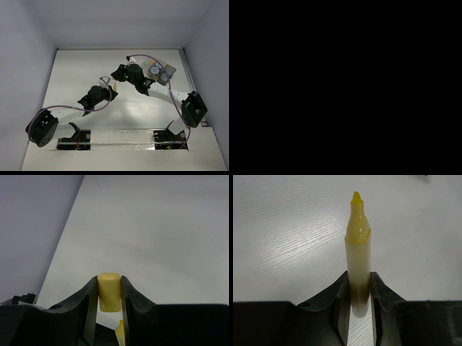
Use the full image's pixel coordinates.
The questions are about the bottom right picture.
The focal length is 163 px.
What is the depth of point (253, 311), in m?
0.034
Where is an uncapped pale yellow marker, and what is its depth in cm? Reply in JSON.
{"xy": [358, 246], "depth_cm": 9.3}
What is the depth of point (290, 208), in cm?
24.0
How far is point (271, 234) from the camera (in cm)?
21.9
